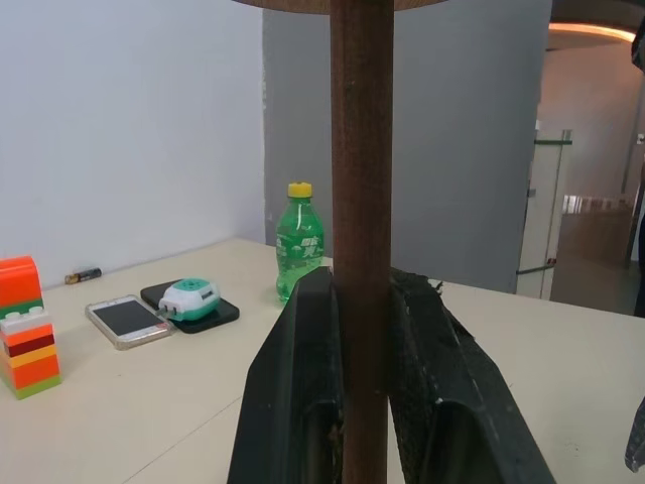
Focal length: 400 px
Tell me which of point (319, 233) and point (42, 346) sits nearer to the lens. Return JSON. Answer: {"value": "point (42, 346)"}
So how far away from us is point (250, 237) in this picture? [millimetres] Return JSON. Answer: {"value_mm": 880}
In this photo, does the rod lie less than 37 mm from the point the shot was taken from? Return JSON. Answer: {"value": false}
